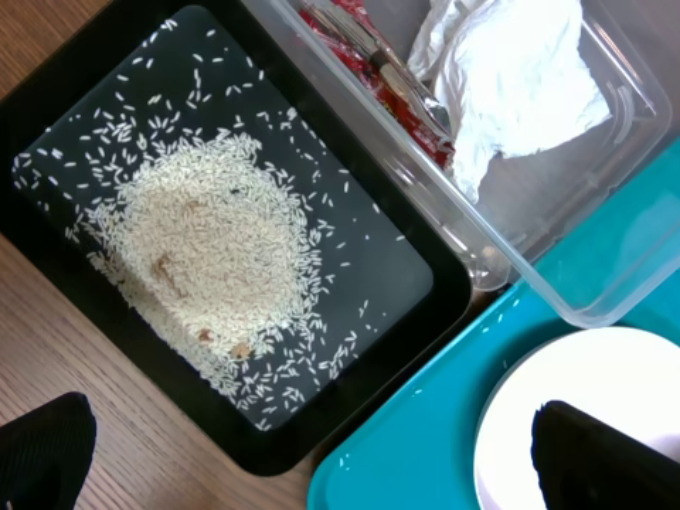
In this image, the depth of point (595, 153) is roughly 32.8cm.
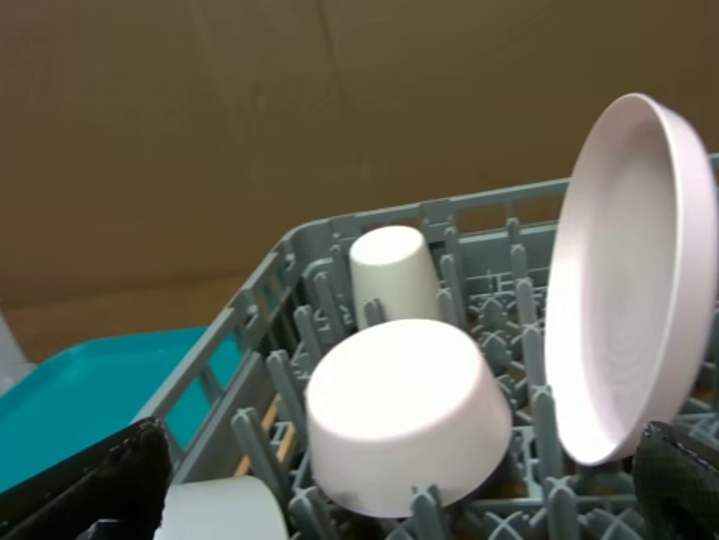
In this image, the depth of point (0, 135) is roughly 69.8cm.
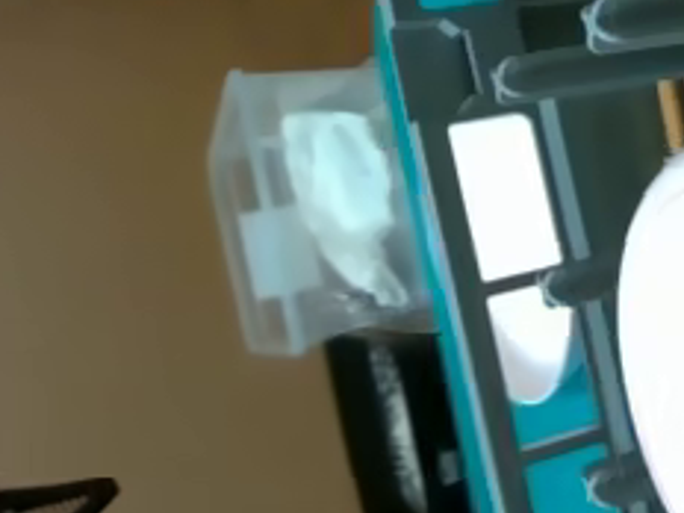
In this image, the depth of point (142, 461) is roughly 110.5cm.
